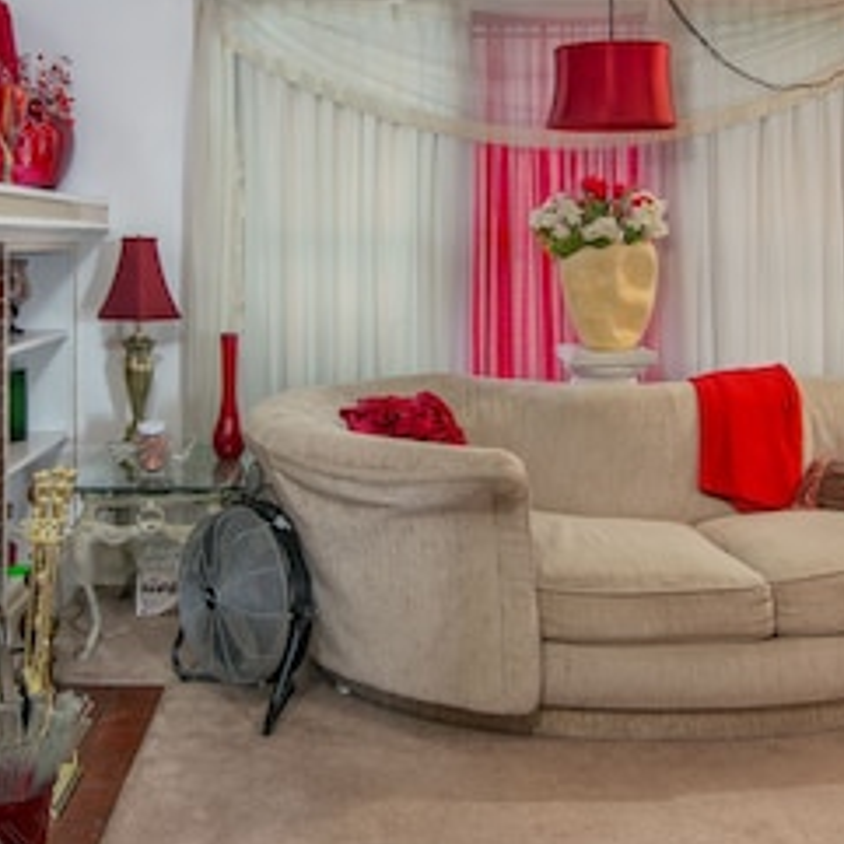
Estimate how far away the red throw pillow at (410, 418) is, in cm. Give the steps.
Edges: (339, 415), (462, 426)
True span ≈ 34.4 cm
Apparent span = √((462 - 339)² + (426 - 415)²) = 123 px
Focal length ≈ 1210 px
Depth = focal length · true span / apparent span = 1210 · 34.4 / 123 = 338.4 cm
